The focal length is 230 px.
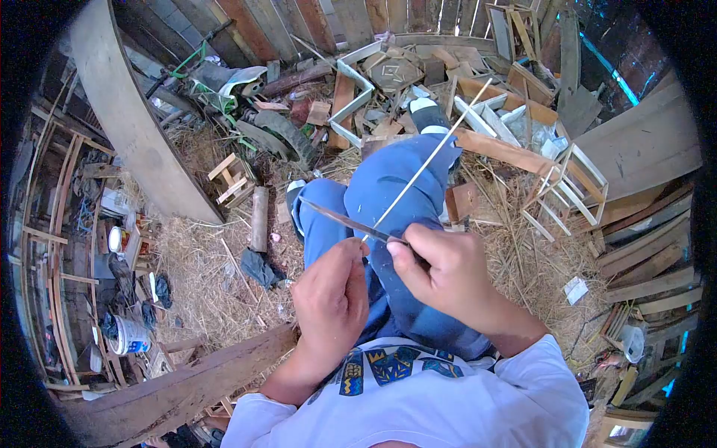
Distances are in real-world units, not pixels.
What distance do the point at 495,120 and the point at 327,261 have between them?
3.248ft

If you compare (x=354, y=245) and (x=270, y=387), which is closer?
(x=354, y=245)

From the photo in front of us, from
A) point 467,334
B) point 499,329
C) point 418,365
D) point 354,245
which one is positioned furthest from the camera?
point 467,334

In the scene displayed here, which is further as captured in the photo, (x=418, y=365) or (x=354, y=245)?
(x=418, y=365)

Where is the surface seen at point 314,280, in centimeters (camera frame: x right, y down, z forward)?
(-4.0, 4.8, 19.8)

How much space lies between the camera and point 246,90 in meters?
0.652

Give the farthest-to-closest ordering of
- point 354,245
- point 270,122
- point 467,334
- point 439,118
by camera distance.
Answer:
point 270,122, point 439,118, point 467,334, point 354,245

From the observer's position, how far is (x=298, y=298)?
20.4 centimetres

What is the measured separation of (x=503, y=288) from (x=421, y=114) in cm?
73.1

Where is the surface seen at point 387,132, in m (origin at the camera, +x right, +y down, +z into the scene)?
(0.130, -0.433, 0.983)

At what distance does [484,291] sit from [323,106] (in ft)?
3.793

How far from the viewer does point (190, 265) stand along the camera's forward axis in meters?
1.048

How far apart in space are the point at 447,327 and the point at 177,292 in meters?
1.488

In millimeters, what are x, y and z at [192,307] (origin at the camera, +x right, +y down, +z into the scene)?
(-957, 462, 999)

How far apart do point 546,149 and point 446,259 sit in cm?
112.8

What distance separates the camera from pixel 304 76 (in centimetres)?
111.2

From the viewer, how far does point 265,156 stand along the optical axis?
3.805 ft

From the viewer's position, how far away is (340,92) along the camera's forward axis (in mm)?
1032

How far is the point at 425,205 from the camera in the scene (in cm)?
31.4

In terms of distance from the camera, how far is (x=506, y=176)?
2.724 feet

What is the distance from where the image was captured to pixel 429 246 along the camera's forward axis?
0.668 feet

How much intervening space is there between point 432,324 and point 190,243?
1.285 m
